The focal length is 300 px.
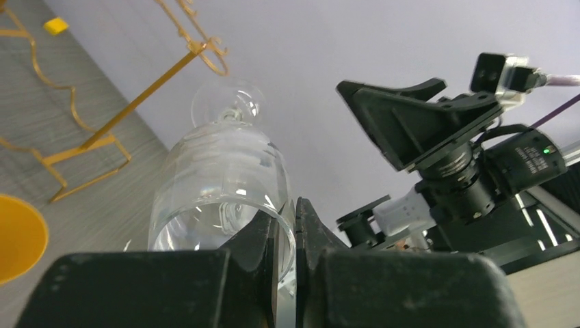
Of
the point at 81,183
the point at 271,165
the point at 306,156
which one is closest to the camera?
the point at 271,165

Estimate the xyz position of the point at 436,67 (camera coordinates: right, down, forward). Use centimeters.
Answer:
(32.9, -21.8, 65.7)

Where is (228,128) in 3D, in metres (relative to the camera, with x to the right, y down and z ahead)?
(-0.030, -0.018, 0.145)

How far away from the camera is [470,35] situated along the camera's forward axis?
0.623 m

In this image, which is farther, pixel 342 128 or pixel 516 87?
pixel 342 128

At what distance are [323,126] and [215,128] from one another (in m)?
0.611

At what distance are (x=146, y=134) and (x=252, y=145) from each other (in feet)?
2.235

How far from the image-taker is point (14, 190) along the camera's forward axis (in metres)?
0.430

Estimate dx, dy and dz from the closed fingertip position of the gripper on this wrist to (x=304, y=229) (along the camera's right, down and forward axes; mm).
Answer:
(8, 3, -52)

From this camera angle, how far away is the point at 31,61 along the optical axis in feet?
1.846

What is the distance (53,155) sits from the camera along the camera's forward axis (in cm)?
50.4

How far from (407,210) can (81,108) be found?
66.0 cm

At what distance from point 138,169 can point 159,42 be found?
0.312m

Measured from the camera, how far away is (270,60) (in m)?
0.696

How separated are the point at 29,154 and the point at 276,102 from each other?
1.594ft

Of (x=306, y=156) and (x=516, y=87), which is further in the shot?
(x=306, y=156)

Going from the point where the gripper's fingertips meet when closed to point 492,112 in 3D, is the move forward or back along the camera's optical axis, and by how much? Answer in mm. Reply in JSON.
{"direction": "forward", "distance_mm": 98}

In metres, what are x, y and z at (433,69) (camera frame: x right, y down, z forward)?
(0.324, -0.214, 0.659)

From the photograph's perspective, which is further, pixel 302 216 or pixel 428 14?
pixel 428 14

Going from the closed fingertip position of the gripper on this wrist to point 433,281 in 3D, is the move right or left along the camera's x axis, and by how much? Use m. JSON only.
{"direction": "right", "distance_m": 0.019}

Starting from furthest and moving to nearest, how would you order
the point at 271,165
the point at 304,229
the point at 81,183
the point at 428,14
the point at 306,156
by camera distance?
the point at 306,156 → the point at 428,14 → the point at 81,183 → the point at 271,165 → the point at 304,229

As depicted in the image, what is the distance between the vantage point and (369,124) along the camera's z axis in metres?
0.263

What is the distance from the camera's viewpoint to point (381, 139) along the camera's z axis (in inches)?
10.41

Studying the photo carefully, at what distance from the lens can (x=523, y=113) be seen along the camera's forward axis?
2.176 ft

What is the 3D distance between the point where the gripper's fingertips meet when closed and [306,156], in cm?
62.6

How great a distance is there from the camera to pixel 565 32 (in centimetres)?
60.0

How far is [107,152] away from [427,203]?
0.606 m
